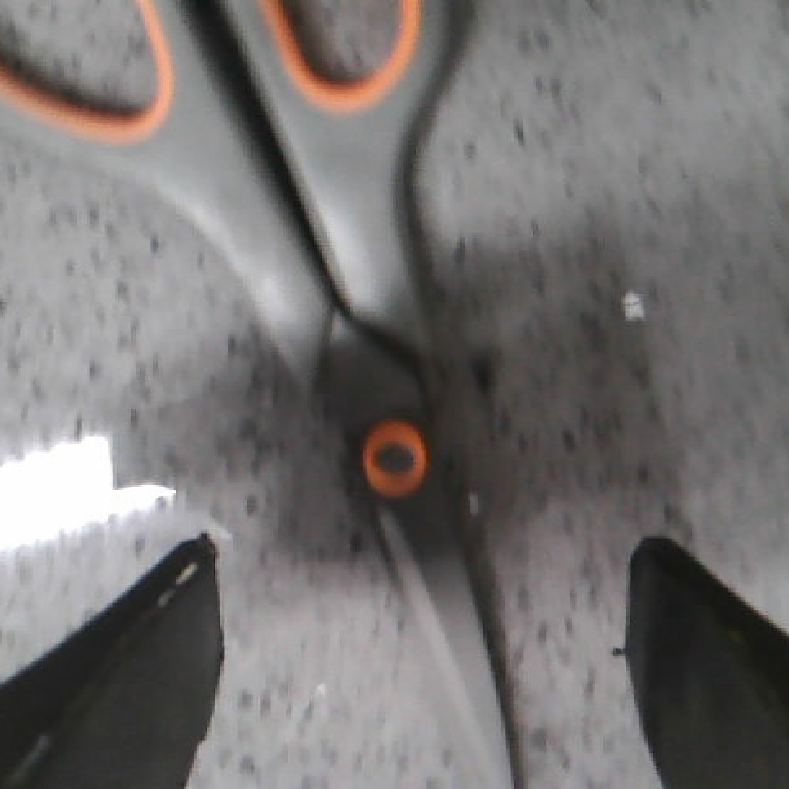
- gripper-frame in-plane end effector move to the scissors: left 0.030 m; up 0.063 m
